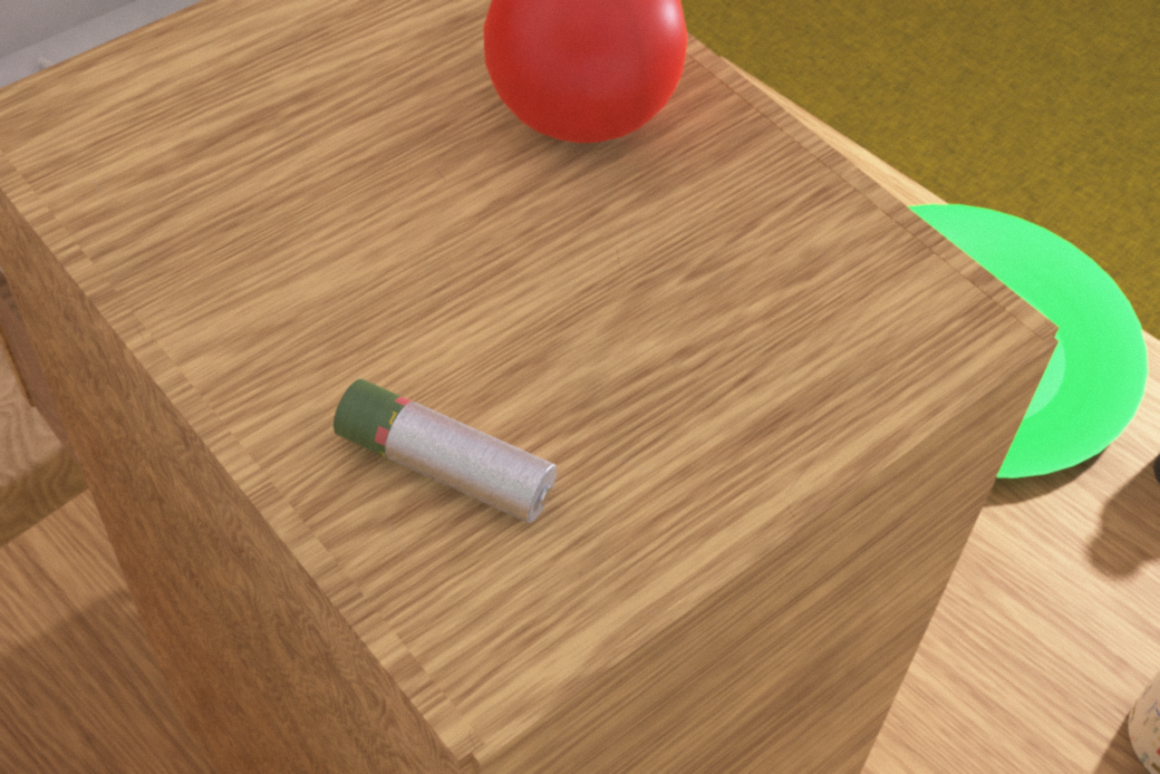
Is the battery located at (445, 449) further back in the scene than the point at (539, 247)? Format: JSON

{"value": false}

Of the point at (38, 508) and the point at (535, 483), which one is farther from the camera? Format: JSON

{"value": "point at (38, 508)"}

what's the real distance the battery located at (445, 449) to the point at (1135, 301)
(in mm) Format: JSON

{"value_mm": 1792}

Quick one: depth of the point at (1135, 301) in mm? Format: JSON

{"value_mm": 2037}

